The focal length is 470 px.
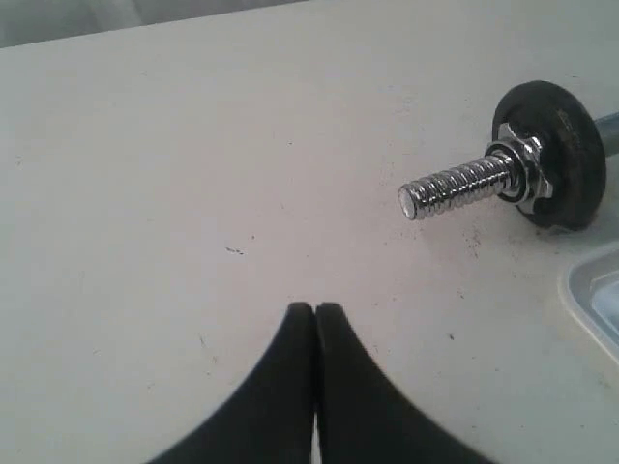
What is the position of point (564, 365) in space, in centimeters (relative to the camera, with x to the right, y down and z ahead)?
(12.6, 7.7, 23.7)

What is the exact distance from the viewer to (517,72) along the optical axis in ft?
1.454

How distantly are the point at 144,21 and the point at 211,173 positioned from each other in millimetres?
427

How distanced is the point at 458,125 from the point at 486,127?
0.070 feet

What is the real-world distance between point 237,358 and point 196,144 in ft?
0.700

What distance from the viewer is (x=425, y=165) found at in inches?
13.91

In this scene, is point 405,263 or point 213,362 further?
point 405,263

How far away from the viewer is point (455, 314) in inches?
10.42

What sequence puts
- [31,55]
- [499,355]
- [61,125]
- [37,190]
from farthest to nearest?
[31,55], [61,125], [37,190], [499,355]

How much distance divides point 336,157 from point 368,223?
2.98 inches

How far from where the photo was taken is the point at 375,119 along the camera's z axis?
41.0 cm

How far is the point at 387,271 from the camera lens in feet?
0.958

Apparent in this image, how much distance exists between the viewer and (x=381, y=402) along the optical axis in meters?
0.075

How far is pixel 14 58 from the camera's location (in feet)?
1.985

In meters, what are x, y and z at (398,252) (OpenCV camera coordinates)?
(0.058, 0.027, 0.301)

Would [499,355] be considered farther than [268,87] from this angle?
No

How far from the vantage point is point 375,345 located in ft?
0.834

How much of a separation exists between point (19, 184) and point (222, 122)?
17.2 centimetres

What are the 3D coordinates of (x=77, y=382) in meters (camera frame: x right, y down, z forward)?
(-0.121, 0.091, 0.254)

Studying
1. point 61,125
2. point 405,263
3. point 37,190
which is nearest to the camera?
point 405,263

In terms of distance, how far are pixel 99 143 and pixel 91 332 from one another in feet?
0.676

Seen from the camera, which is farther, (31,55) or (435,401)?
(31,55)

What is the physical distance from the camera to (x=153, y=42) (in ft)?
1.967
